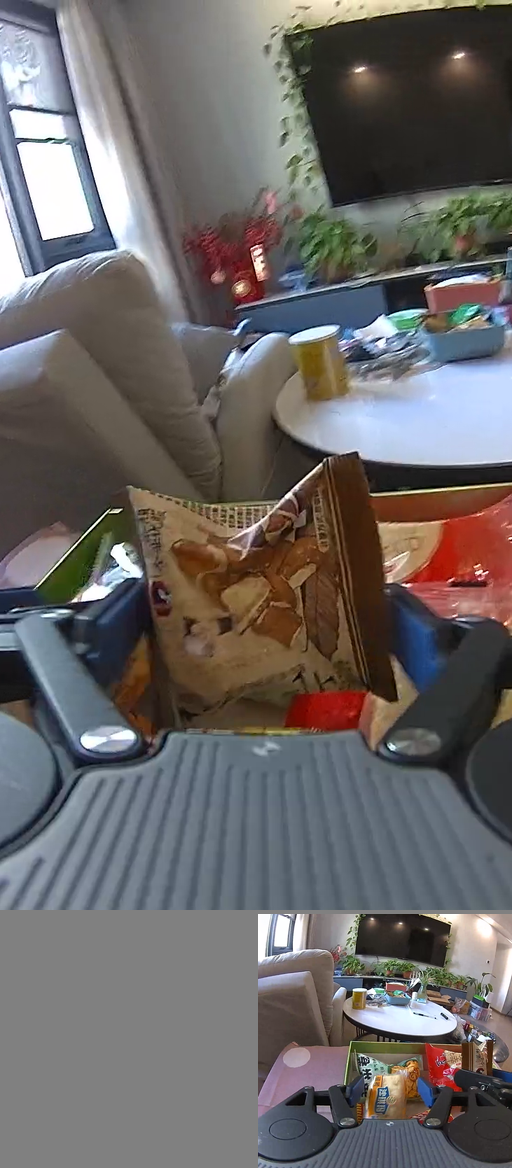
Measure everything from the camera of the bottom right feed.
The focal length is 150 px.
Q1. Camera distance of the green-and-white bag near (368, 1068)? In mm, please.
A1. 212

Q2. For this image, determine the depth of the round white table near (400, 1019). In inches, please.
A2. 30.3

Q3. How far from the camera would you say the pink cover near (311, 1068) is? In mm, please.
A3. 267

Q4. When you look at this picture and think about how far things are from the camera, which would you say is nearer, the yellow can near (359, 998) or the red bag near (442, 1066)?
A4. red bag

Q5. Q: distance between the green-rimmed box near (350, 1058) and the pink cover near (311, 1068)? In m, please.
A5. 0.112

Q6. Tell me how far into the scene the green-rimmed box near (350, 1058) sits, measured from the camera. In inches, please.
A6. 8.6

